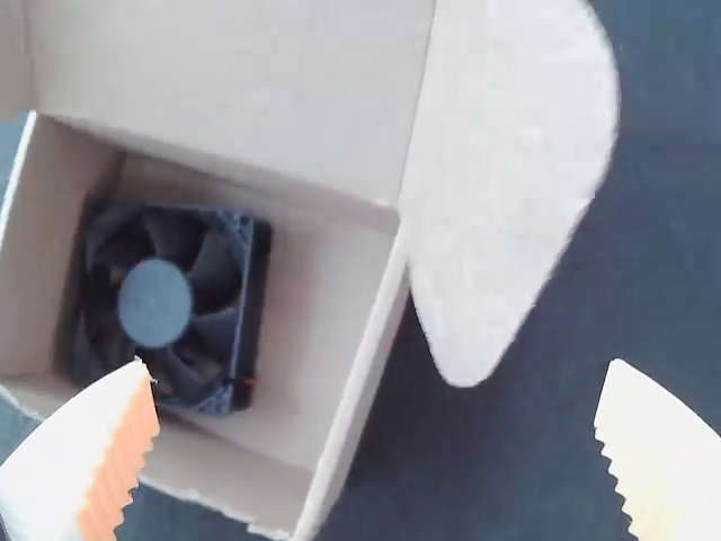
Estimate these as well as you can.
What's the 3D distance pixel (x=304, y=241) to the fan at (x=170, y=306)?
Around 7.3 cm.
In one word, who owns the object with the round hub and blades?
Unknown
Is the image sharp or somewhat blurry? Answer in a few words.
Somewhat blurry.
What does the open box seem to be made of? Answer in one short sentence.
It seems to be made of cardboard.
